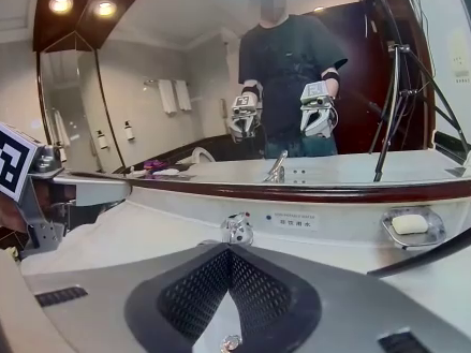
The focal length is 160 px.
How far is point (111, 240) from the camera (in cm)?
43.5
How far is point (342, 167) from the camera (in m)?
0.598
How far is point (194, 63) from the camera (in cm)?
186.7
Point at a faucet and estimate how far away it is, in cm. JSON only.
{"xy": [236, 229], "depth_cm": 25.7}
